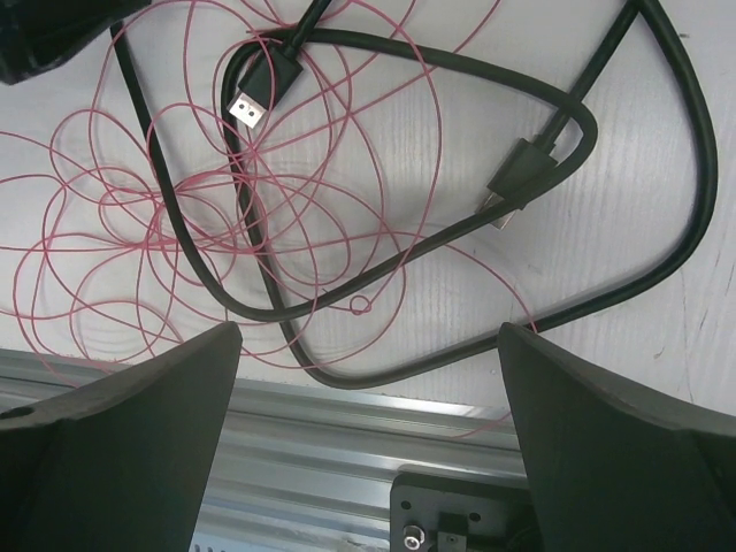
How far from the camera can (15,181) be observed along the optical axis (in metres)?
0.281

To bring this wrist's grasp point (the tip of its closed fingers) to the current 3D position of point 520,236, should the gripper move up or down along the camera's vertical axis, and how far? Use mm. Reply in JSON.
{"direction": "up", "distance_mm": 40}

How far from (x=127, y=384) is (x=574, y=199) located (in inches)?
7.59

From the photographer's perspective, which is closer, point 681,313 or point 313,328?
point 681,313

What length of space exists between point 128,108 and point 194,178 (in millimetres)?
54

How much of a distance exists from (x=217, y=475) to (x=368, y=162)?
234 mm

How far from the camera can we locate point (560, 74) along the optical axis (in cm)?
19.3

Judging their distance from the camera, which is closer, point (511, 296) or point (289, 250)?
point (511, 296)

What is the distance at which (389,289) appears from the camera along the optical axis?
23.9cm

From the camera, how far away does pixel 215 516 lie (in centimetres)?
31.6

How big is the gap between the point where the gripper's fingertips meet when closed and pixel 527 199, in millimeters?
96

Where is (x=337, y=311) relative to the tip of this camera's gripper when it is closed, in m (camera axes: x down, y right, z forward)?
(-0.002, -0.016, 0.100)

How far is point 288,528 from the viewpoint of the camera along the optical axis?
30.3cm

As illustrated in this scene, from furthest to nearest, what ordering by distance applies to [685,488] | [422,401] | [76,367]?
1. [76,367]
2. [422,401]
3. [685,488]

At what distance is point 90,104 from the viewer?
0.831ft

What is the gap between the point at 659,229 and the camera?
7.87 inches

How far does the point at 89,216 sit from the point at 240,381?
5.44 inches

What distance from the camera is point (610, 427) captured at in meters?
0.080

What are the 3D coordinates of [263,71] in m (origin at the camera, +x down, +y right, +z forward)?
(-0.100, -0.050, 0.212)

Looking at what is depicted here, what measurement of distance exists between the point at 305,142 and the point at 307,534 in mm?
251

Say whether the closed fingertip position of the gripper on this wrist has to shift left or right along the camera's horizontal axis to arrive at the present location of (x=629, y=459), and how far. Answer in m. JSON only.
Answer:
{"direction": "right", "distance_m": 0.045}

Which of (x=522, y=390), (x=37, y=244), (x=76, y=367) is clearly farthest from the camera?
(x=76, y=367)

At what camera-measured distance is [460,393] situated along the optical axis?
0.246 meters

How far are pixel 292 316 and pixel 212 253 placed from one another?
0.220 feet

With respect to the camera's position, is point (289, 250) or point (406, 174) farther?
point (289, 250)

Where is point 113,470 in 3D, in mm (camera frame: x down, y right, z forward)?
(33, -45, 78)

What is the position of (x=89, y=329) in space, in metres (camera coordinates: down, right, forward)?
(0.032, -0.189, 0.300)
